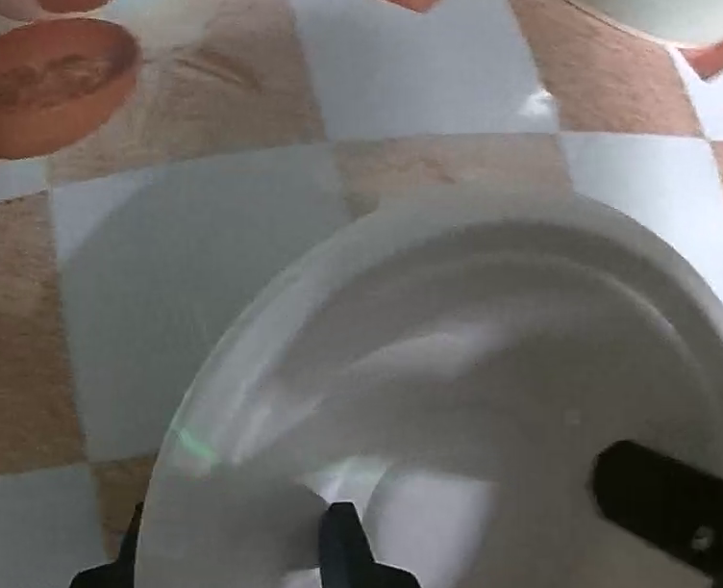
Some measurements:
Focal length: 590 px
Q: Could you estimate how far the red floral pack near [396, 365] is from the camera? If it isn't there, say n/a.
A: n/a
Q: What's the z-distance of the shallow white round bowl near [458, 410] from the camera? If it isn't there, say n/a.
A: About 15 centimetres.
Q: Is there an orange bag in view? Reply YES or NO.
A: NO.
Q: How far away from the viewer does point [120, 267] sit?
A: About 15 centimetres.
